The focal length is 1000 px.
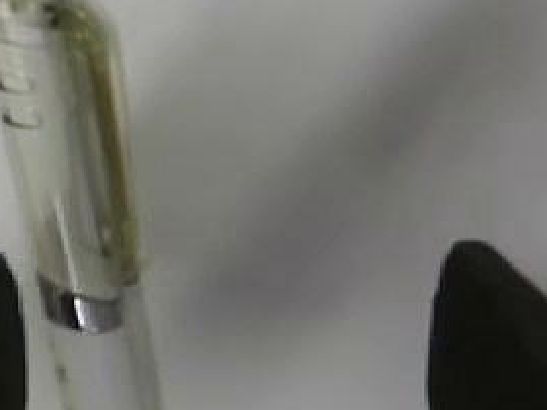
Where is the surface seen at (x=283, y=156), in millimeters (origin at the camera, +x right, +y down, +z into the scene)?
(1, -7, 144)

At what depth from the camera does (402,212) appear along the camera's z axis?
148mm

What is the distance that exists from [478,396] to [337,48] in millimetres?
53

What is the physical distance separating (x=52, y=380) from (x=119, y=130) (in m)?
0.045

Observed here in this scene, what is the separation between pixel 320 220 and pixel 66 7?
48mm

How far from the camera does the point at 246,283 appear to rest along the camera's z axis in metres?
0.153

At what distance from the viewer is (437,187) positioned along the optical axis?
14.6 cm

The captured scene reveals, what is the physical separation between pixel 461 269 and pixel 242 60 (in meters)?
0.045

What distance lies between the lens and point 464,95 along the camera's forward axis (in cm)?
14.0

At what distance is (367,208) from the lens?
148 millimetres

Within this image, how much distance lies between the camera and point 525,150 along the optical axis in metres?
0.144

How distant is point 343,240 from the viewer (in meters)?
0.150

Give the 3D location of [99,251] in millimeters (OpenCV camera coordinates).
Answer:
(-25, 7, 144)

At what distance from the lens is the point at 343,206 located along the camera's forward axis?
0.148m
